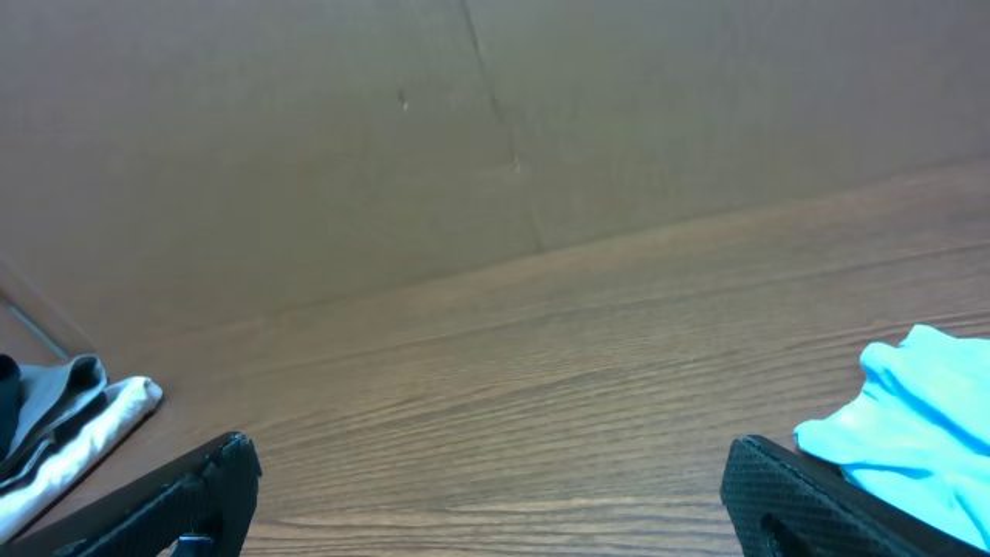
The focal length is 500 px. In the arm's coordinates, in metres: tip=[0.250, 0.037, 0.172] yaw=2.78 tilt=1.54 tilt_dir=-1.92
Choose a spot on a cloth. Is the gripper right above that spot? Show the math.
Cloth: at (905, 438)
Spot straight below the gripper: below the picture
Offset right in the picture ≈ 0.166 m
Offset up in the picture ≈ 0.121 m
Picture right, in the arm's axes = (cos(yaw), sin(yaw)) = (cos(2.78), sin(2.78)) = (-0.935, 0.354)
Picture up, in the arm's axes = (-sin(yaw), cos(yaw)) = (-0.354, -0.935)
Move = offset right × picture right + offset up × picture up = 0.166 × (-0.935, 0.354) + 0.121 × (-0.354, -0.935) = (-0.198, -0.054) m
New position = tip + move = (0.250, 0.037) + (-0.198, -0.054) = (0.052, -0.017) m
Distance to move = √((-0.198)² + (-0.054)²) = 0.205 m
Lined up (within 0.02 m)? 0.205 ≥ 0.02, so no
